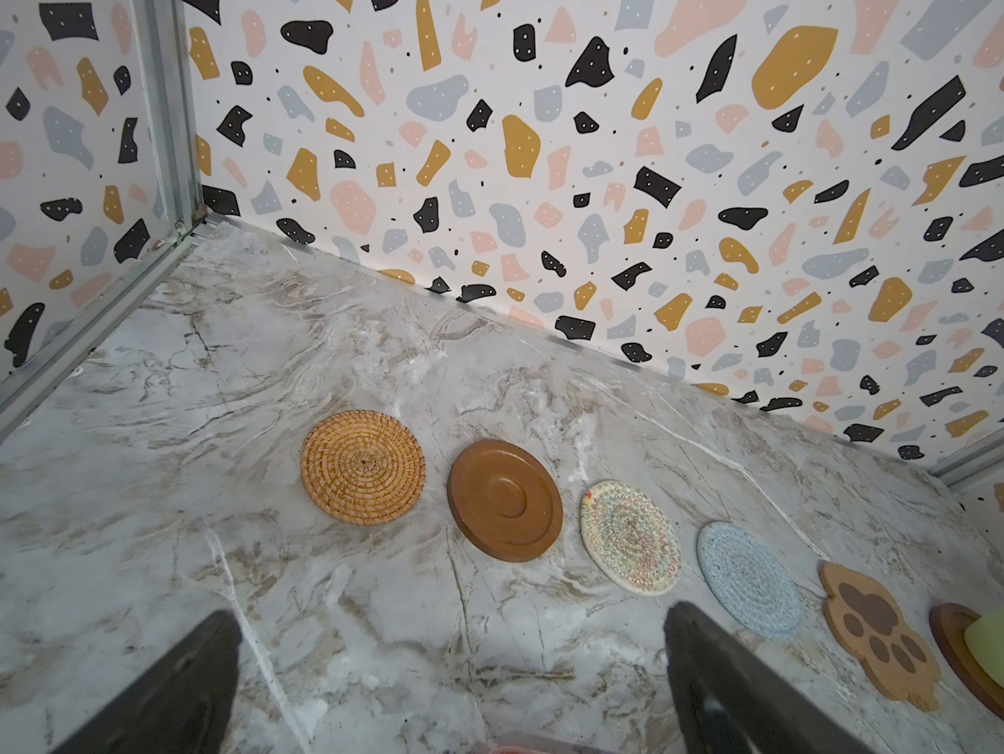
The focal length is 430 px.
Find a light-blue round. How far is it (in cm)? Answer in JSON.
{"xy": [750, 583], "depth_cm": 42.1}
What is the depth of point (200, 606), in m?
0.281
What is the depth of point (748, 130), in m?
0.442
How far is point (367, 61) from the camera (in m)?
0.434
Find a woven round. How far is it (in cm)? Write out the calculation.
Position in the image: (364, 468)
Edge pixels: (301, 468), (424, 468)
Apparent span = 424 - 301 = 123 px
Real span: about 10.5 cm
Depth = focal length * real span / apparent span = 430 * 10.5 / 123 = 36.7 cm
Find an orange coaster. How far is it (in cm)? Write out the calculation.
Position in the image: (506, 505)
Edge pixels: (455, 460), (553, 541)
Apparent span = sqrt((553 - 455)^2 + (541 - 460)^2) = 127 px
Real span: about 10.8 cm
Depth = focal length * real span / apparent span = 430 * 10.8 / 127 = 36.6 cm
